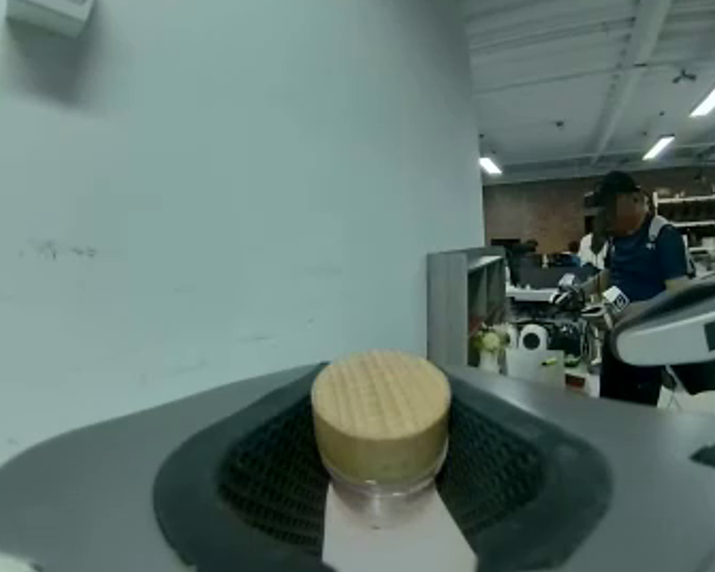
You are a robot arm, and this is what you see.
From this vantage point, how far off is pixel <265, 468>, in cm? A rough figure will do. 8 cm
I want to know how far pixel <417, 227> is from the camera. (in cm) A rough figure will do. 98 cm
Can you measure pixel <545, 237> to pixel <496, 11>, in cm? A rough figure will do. 395 cm
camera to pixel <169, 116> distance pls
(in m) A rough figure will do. 0.33 m
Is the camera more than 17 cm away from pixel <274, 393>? no
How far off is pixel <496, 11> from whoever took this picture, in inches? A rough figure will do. 58 in
